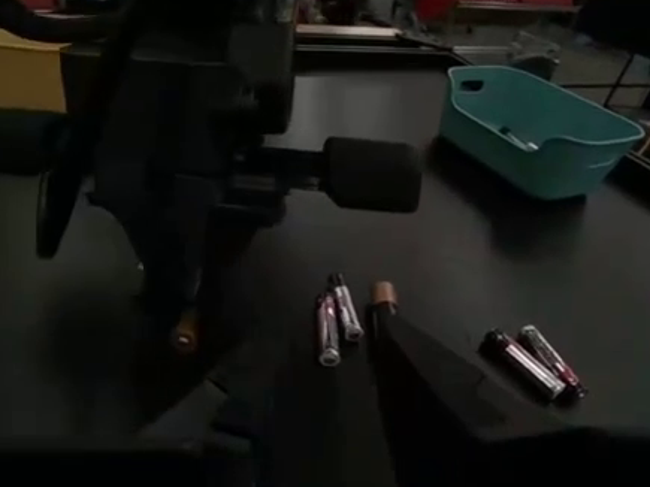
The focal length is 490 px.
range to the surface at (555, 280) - 333 millimetres.
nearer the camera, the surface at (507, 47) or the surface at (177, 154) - The surface at (177, 154).
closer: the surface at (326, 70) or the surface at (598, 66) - The surface at (326, 70).
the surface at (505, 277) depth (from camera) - 325 millimetres.
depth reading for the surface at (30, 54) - 334 millimetres.
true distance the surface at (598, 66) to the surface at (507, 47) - 700 millimetres.
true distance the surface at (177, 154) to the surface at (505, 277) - 239 millimetres.
